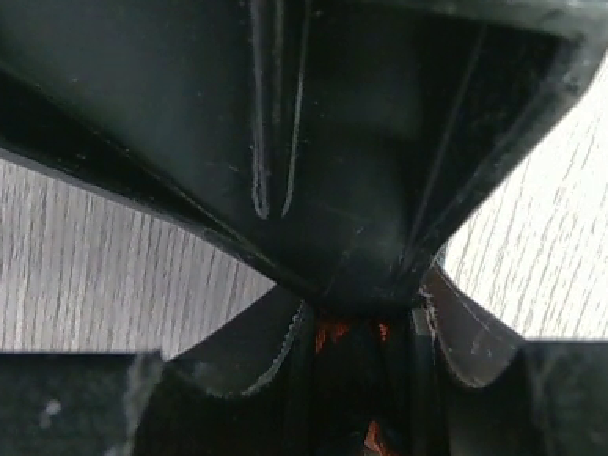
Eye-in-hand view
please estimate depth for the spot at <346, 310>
11 cm.
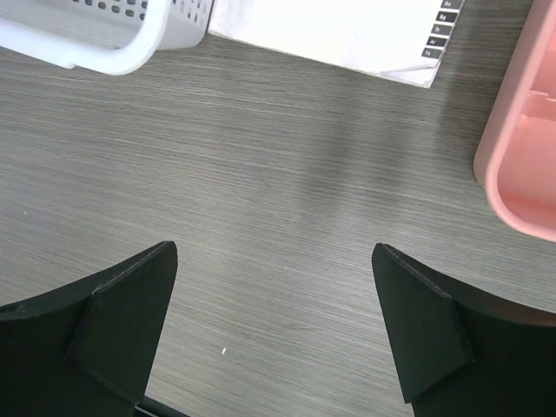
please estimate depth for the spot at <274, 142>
28 cm.
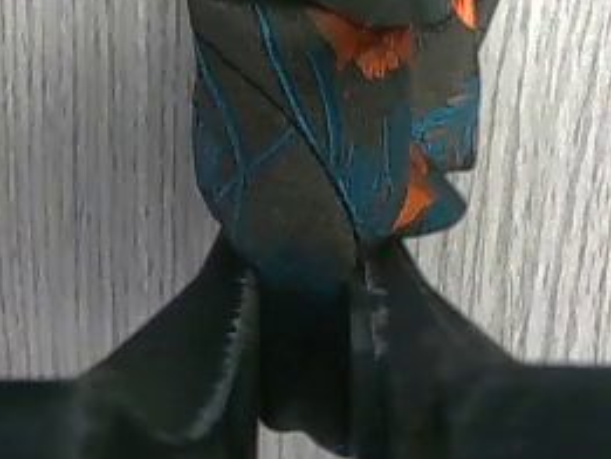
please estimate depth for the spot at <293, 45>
11 cm.
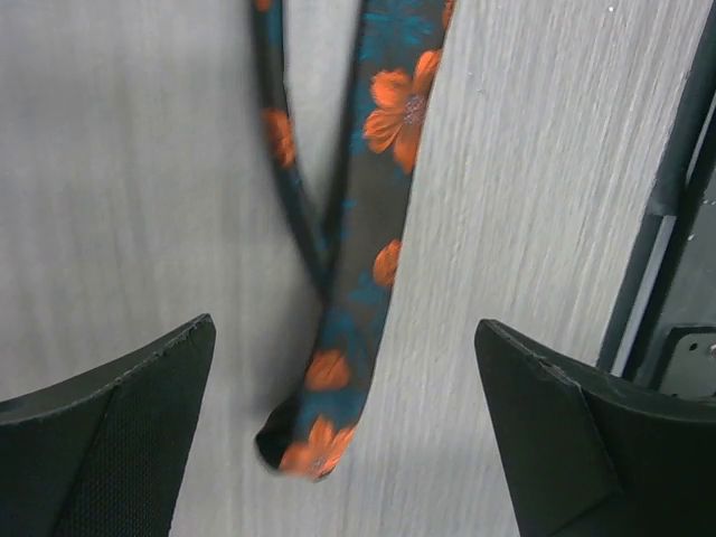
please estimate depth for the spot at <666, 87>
23 cm.
